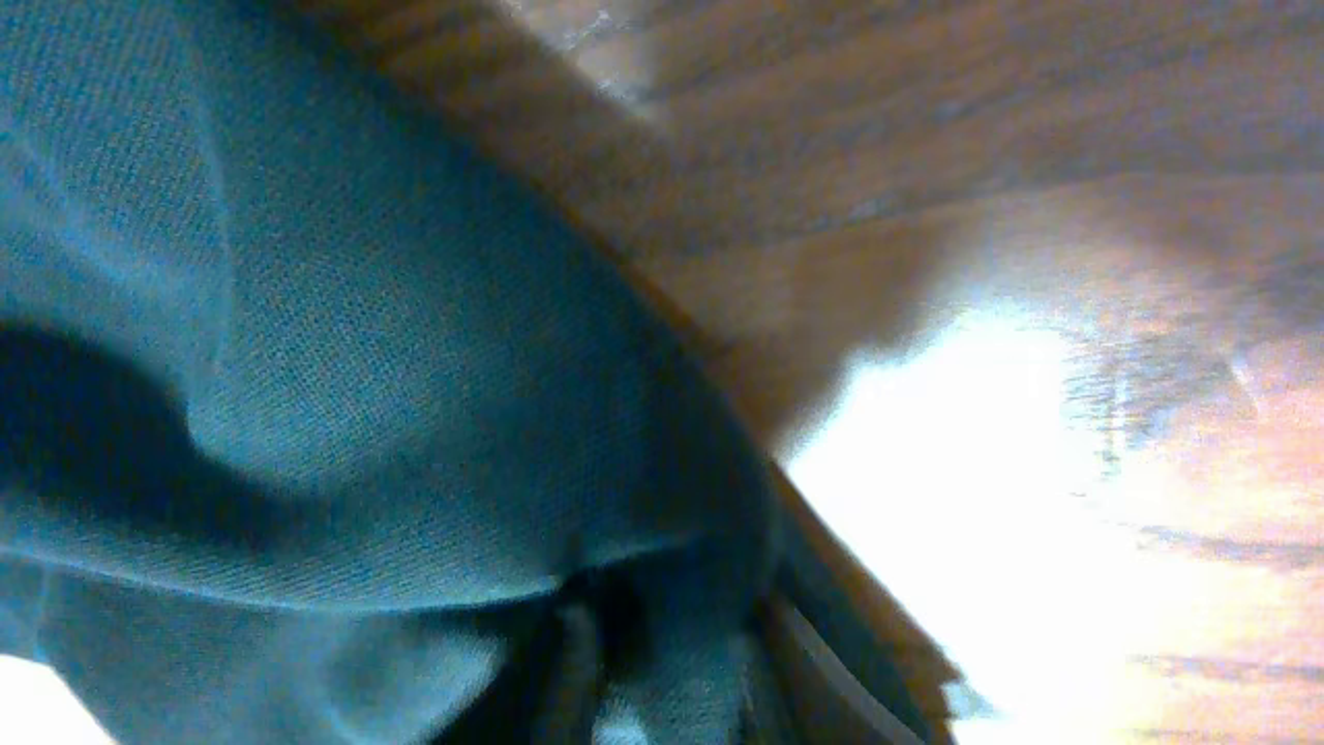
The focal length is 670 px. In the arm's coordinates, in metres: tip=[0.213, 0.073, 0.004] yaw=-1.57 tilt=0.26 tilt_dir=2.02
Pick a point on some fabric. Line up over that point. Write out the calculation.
Fabric: at (365, 423)
Where the gripper would land: (654, 616)
Offset right in the image ≈ -0.038 m
Offset up in the image ≈ 0.028 m
Image right, in the arm's axes = (cos(yaw), sin(yaw)) = (cos(-1.57), sin(-1.57)) = (0.001, -1.000)
Image up, in the arm's axes = (-sin(yaw), cos(yaw)) = (1.000, 0.001)
Move = offset right × image right + offset up × image up = -0.038 × (0.001, -1.000) + 0.028 × (1.000, 0.001) = (0.028, 0.038) m
Goal = tip + move = (0.213, 0.073) + (0.028, 0.038) = (0.241, 0.111) m
Distance to move = √(0.028² + 0.038²) = 0.047 m
Lined up already (within 0.02 m)? 0.047 ≥ 0.02, so no
